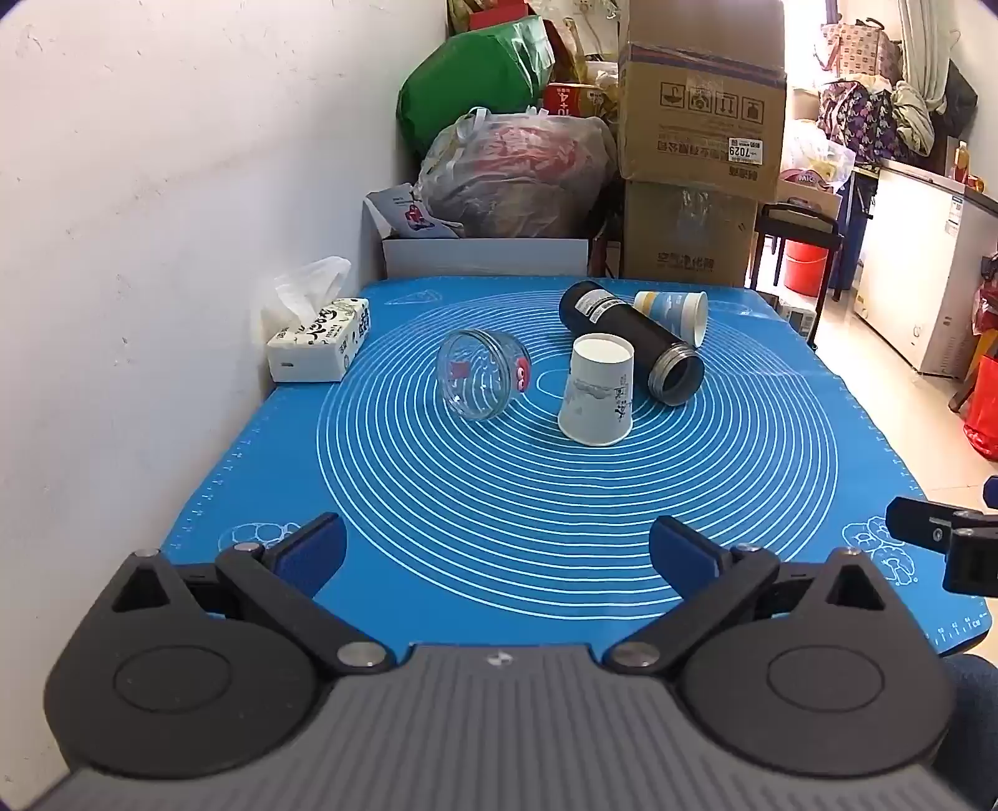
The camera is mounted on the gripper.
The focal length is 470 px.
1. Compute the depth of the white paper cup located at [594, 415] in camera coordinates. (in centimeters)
roughly 38.2 cm
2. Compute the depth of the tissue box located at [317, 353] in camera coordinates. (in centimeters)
roughly 47.2 cm
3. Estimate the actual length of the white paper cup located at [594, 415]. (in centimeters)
roughly 9.6 cm
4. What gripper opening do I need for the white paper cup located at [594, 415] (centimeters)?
roughly 5.7 cm
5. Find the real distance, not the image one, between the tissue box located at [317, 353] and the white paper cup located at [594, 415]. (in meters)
roughly 0.297 m
